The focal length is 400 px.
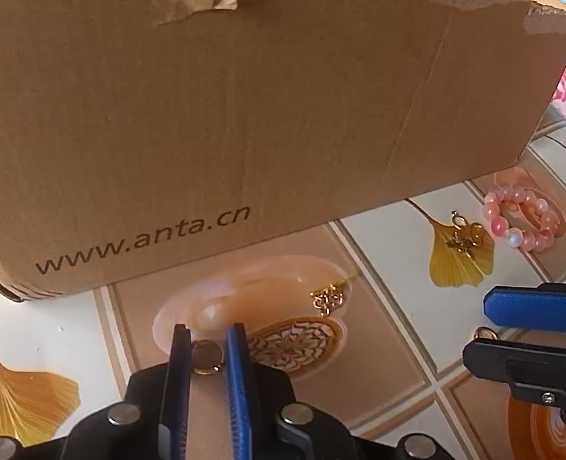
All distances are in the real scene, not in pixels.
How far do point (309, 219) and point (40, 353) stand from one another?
0.113 m

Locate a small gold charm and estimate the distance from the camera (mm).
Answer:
(328, 298), 146 mm

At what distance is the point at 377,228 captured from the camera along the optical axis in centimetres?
17.4

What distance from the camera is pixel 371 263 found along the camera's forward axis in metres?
0.160

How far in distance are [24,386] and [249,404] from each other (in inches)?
3.21

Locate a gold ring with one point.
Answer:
(207,358)

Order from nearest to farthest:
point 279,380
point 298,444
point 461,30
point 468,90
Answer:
point 298,444, point 279,380, point 461,30, point 468,90

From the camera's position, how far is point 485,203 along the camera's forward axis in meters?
0.198

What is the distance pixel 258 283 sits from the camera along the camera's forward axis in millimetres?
145

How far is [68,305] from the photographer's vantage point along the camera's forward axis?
12.5 cm

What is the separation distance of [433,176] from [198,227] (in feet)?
0.388

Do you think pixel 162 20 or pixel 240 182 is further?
pixel 240 182

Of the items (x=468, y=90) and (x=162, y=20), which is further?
(x=468, y=90)

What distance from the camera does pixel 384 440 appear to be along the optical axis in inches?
4.47

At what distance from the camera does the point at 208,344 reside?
12.6 centimetres

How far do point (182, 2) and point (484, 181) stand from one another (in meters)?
0.199

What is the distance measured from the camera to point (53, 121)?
78 millimetres

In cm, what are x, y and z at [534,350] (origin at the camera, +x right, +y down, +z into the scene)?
(8.3, 3.6, 10.6)

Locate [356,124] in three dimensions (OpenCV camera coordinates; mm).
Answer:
(26, -35, 129)
